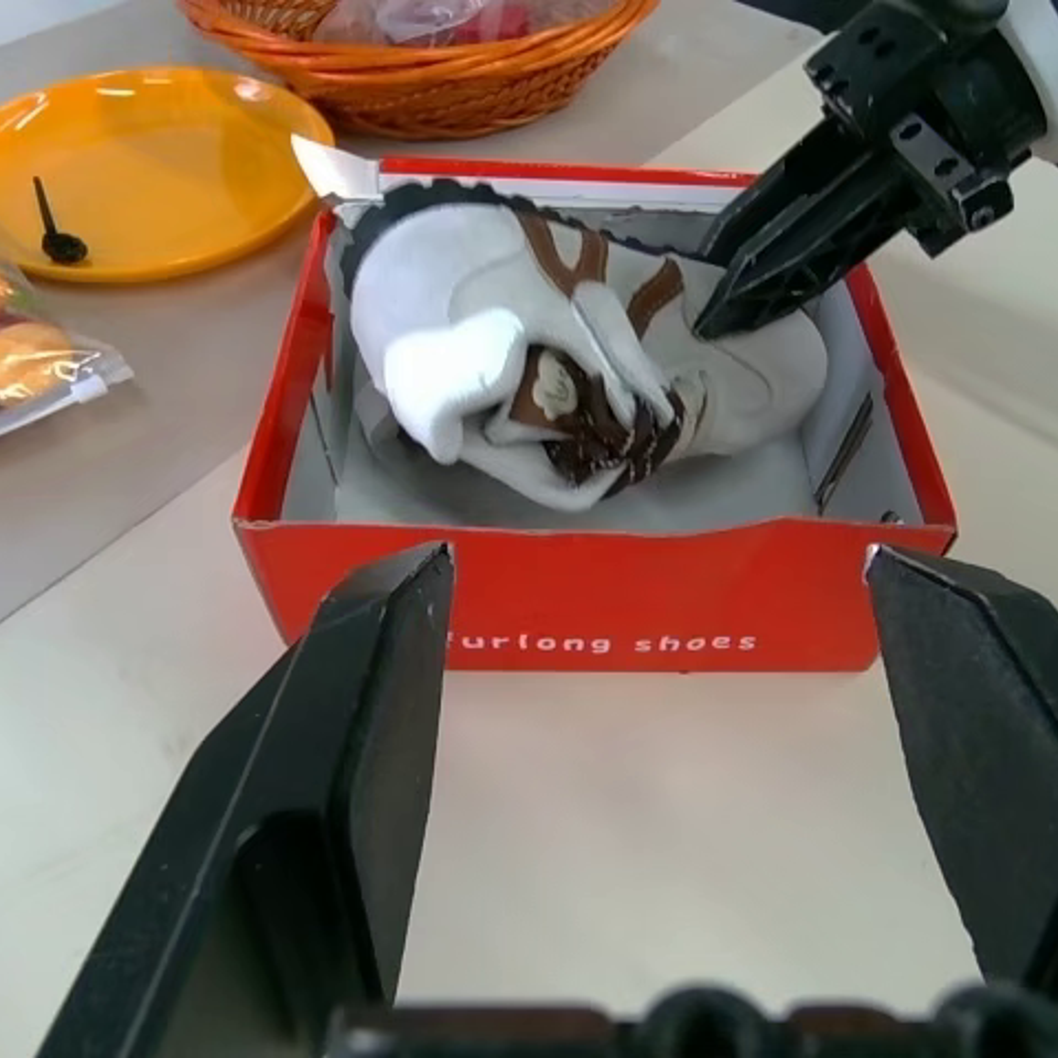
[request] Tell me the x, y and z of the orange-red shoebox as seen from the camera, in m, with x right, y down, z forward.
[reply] (0.036, 0.009, 0.234)
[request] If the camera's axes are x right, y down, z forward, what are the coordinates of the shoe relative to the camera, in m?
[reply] (-0.018, -0.053, 0.240)
